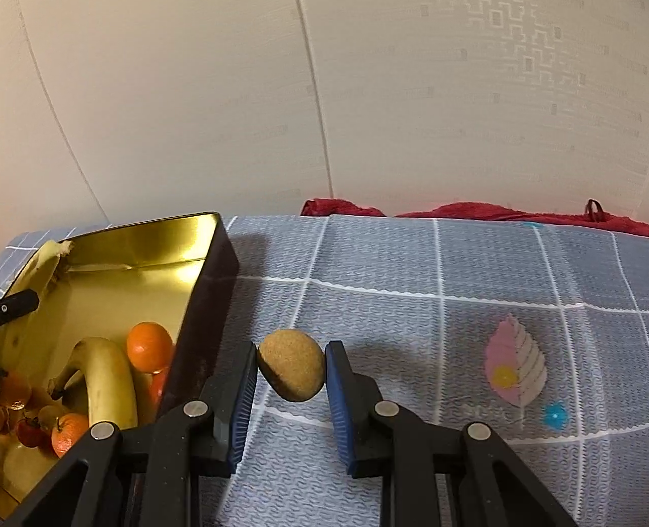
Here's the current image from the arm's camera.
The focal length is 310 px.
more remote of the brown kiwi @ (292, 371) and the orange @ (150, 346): The orange
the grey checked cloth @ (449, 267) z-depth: 24 centimetres
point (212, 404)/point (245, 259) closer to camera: Point (212, 404)
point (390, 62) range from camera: 22 centimetres
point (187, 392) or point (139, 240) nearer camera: Point (187, 392)
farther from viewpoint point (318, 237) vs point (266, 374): Point (318, 237)
